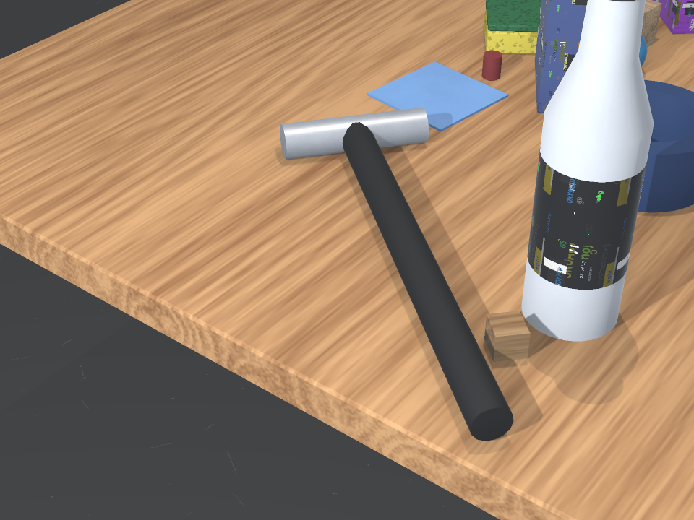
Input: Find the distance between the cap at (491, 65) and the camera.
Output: The depth is 95.1 cm.
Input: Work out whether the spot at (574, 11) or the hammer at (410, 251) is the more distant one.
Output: My answer is the spot at (574, 11).
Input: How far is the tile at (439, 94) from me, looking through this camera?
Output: Approximately 93.5 cm.
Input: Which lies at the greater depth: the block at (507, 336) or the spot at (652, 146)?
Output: It would be the spot at (652, 146).
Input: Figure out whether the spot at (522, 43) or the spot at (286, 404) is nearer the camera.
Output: The spot at (522, 43).
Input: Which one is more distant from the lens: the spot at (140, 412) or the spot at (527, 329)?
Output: The spot at (140, 412) is the farther one.
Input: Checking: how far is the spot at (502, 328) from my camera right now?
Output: Close to 66.8 cm.
